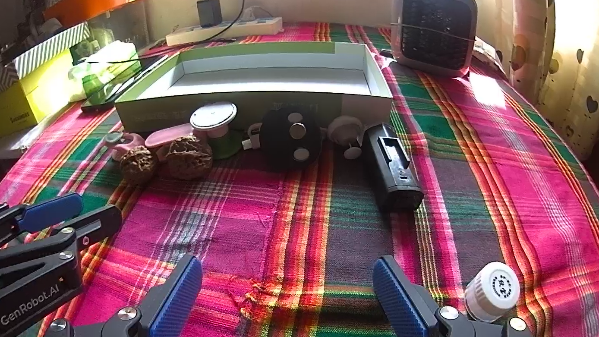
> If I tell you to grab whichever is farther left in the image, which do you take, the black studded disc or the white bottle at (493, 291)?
The black studded disc.
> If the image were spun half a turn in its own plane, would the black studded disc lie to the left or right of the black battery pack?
Right.
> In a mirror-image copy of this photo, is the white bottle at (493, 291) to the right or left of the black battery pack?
Left.
